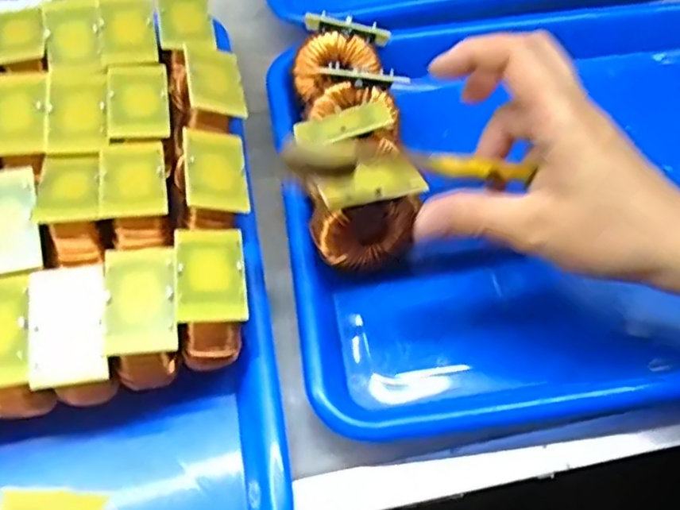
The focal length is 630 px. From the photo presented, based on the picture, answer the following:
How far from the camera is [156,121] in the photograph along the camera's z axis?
1.065 feet

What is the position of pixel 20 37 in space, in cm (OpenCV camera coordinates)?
(-17.6, -12.0, 34.7)

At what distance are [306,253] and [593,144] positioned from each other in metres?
0.146

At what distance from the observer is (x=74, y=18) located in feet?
1.151

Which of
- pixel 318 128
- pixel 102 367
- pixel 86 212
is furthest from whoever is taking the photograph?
pixel 318 128

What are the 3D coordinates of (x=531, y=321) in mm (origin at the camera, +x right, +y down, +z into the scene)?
(102, 35, 334)

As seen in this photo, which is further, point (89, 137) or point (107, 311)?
point (89, 137)

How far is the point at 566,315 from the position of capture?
0.330 meters

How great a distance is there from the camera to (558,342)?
33.1 cm

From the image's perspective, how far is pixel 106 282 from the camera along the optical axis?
27.4 centimetres

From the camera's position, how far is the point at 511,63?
0.257 m

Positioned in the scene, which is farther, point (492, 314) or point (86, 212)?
point (492, 314)

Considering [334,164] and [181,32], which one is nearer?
[334,164]

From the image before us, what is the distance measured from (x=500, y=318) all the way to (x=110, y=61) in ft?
0.830

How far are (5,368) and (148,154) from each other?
119 mm

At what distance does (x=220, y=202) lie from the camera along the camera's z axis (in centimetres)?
29.7

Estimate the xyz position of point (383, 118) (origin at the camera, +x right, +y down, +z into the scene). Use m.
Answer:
(0.022, -0.068, 0.314)

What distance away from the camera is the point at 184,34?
35.3 cm

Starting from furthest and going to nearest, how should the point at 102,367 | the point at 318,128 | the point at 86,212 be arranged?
the point at 318,128, the point at 86,212, the point at 102,367

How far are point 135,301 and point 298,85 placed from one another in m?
0.168

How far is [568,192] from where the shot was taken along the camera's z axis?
9.90 inches

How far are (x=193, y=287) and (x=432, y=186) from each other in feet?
0.396

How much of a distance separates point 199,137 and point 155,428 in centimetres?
14.5
